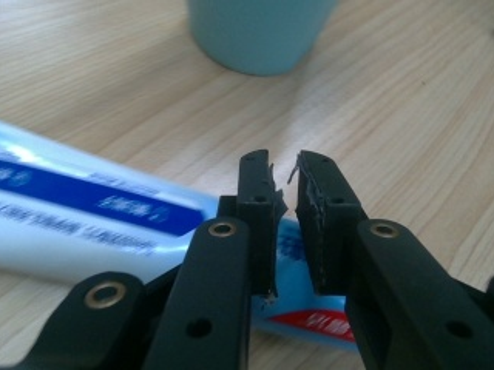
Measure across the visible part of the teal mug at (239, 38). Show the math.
True size: about 6.2 cm
Opposite edges: (193, 38), (317, 38)
Size in pixels = 317 - 193 = 124 px
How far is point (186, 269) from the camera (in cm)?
6.3
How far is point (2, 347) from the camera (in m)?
0.108
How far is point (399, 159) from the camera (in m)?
0.167
